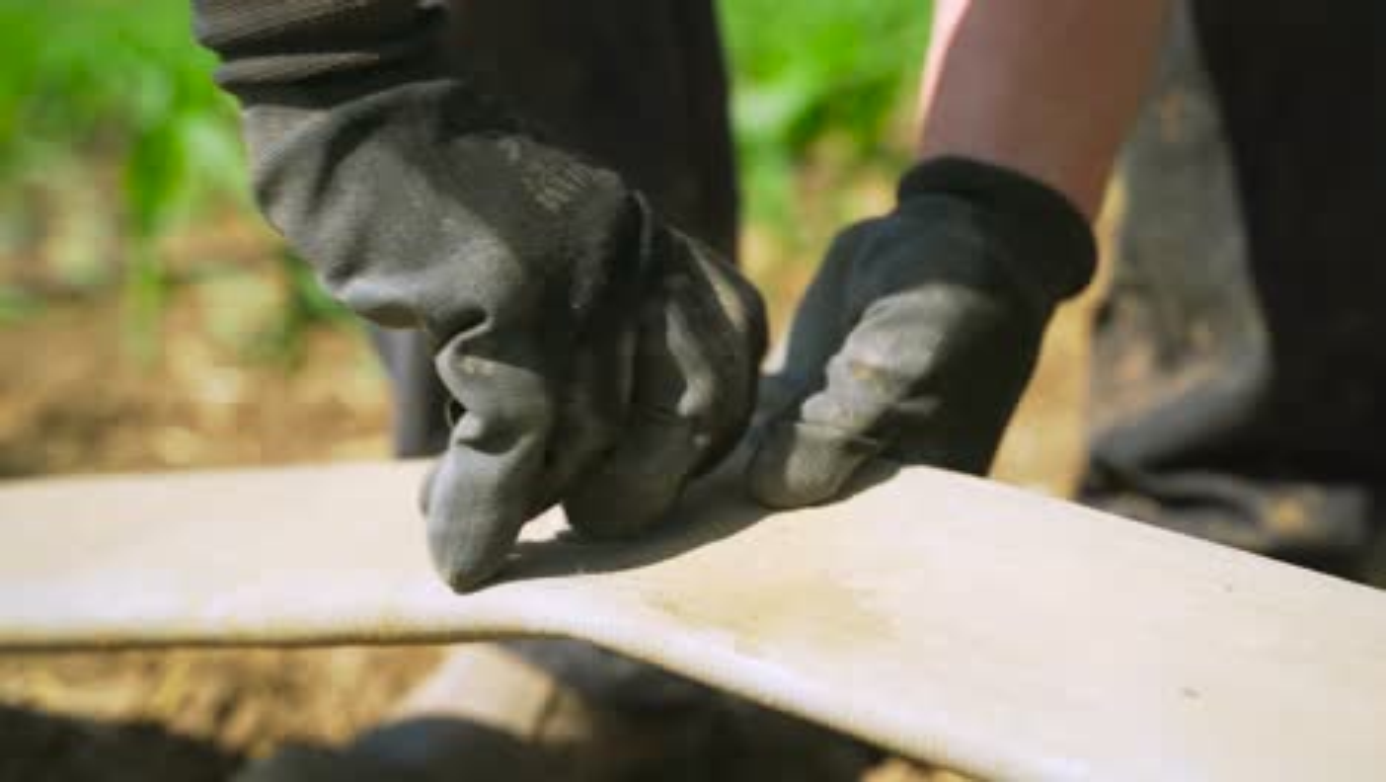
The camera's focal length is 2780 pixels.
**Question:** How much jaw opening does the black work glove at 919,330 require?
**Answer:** 9.1 centimetres.

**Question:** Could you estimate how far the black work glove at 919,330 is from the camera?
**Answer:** 102.6 centimetres.

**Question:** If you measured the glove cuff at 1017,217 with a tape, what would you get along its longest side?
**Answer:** 7.6 centimetres.

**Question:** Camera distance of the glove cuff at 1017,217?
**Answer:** 106.3 centimetres.

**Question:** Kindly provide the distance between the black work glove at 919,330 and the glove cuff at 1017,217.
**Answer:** 7.0 centimetres.

